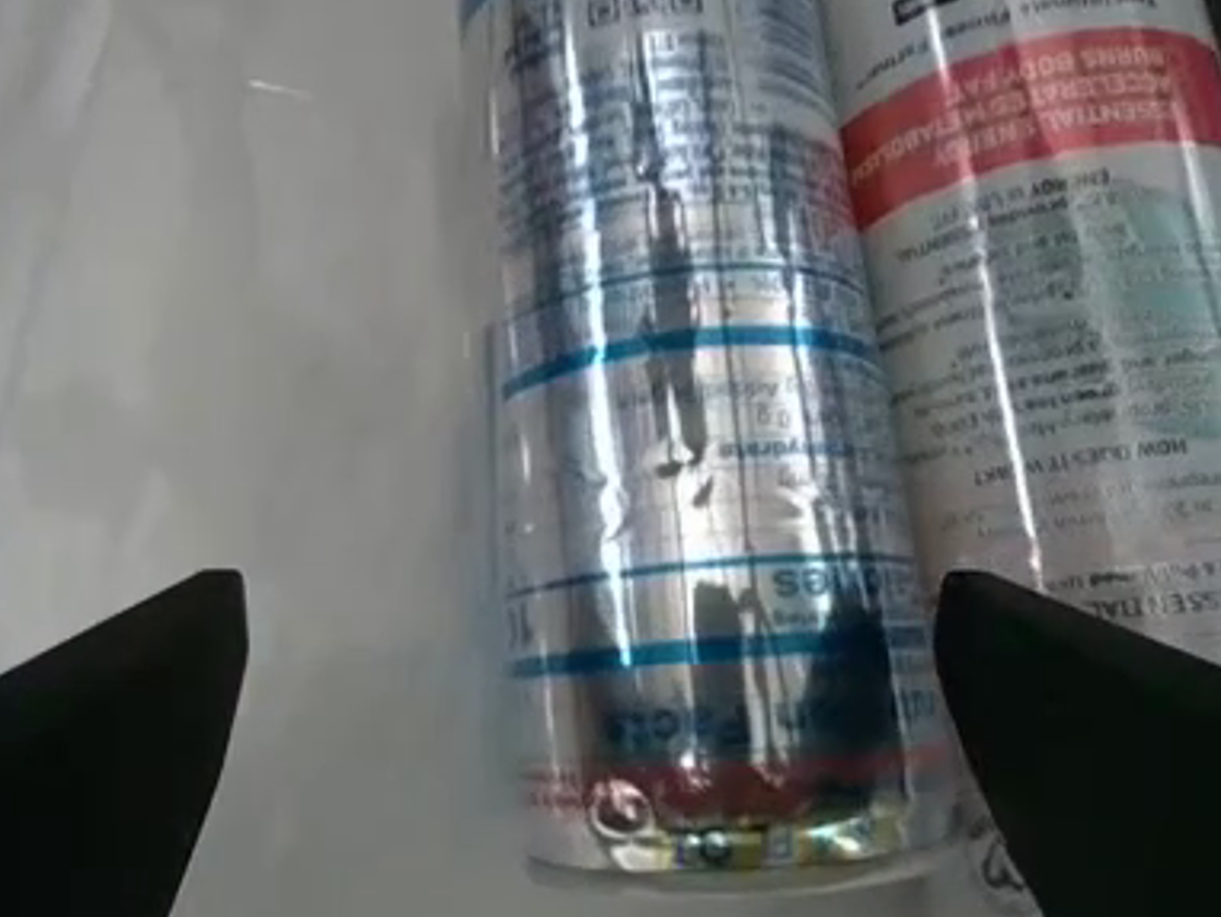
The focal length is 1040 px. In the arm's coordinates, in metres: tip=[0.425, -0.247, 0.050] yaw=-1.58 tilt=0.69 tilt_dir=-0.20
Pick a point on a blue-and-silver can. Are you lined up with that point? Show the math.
Blue-and-silver can: pixel (688, 391)
Where the gripper would land if lowered vertically: (561, 628)
Error right in the image ~ 0.013 m
Error up in the image ~ 0.026 m
Image right, in the arm's axes = (cos(yaw), sin(yaw)) = (cos(-1.58), sin(-1.58)) = (-0.009, -1.000)
Image up, in the arm's axes = (-sin(yaw), cos(yaw)) = (1.000, -0.009)
Move = error right * image right + error up * image up = 0.013 * (-0.009, -1.000) + 0.026 * (1.000, -0.009) = (0.026, -0.013) m
Target = tip + move = (0.425, -0.247) + (0.026, -0.013) = (0.451, -0.260) m
Length of the move = sqrt(0.026**2 + (-0.013)**2) = 0.029 m
Lined up (within 0.02 m)? 0.029 >= 0.02, so no
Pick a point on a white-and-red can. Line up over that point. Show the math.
White-and-red can: pixel (1072, 327)
Where the gripper would land if lowered vertically: (561, 628)
Error right in the image ~ 0.061 m
Error up in the image ~ 0.036 m
Image right, in the arm's axes = (cos(yaw), sin(yaw)) = (cos(-1.58), sin(-1.58)) = (-0.009, -1.000)
Image up, in the arm's axes = (-sin(yaw), cos(yaw)) = (1.000, -0.009)
Move = error right * image right + error up * image up = 0.061 * (-0.009, -1.000) + 0.036 * (1.000, -0.009) = (0.035, -0.061) m
Target = tip + move = (0.425, -0.247) + (0.035, -0.061) = (0.460, -0.308) m
Length of the move = sqrt(0.035**2 + (-0.061)**2) = 0.070 m
Lined up already (within 0.02 m)? 0.070 >= 0.02, so no
